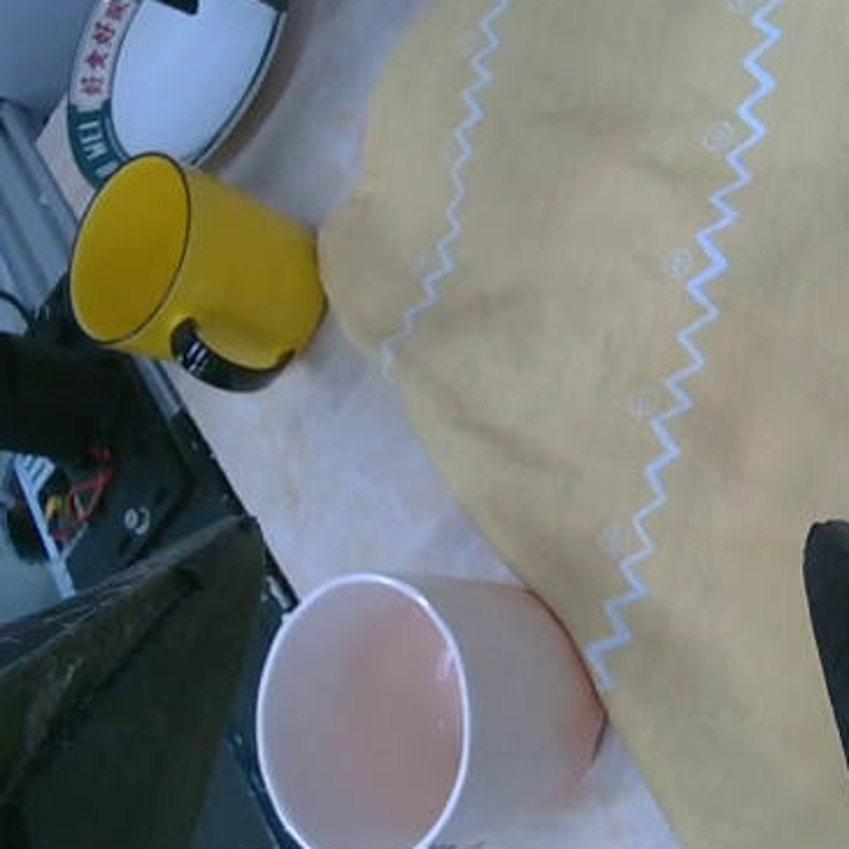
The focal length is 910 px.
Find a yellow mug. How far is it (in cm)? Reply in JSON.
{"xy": [194, 275], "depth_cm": 37.6}
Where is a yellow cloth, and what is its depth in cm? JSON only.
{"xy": [731, 245], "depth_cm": 31.9}
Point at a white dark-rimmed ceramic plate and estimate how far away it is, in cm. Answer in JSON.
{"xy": [168, 77], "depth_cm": 56.0}
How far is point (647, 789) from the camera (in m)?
0.31
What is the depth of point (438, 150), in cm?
41.1
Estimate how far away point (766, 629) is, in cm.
29.3
